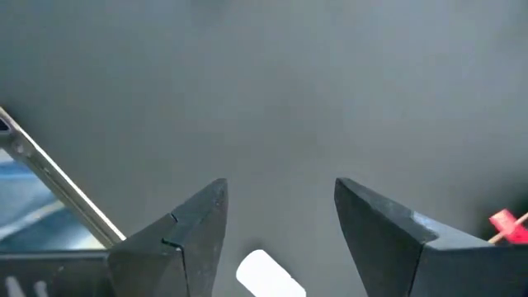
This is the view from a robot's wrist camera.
how far to strafe and how far to raise or lower to aim at the white bottle seen at [268, 276]
Round it.
Answer: 1cm left; 15cm down
After a 20cm push forward along its pointing axis, is the end effector still shy of the white bottle seen at [268, 276]? Reply YES or NO.
Answer: NO
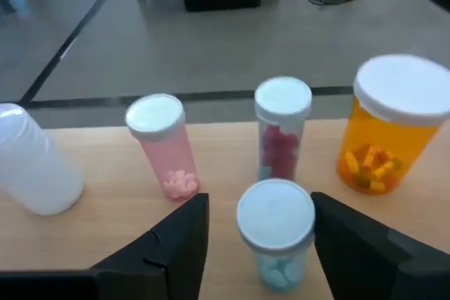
how far to strafe and how far to raise or lower to aim at the white bottle
Round it.
Answer: 12cm left; 0cm up
After a 7cm push forward along its pointing axis, is the end effector still shy of the white bottle? Reply YES or NO.
Answer: NO
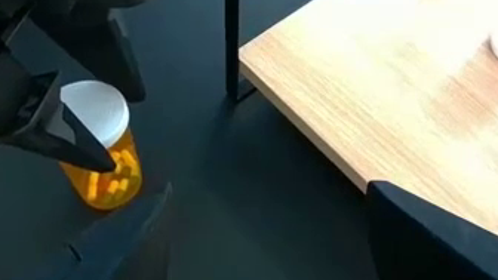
After a 30cm push forward along its pointing axis, is the end effector still shy of the orange bottle seen at [113, 184]? Reply YES or NO.
Answer: NO
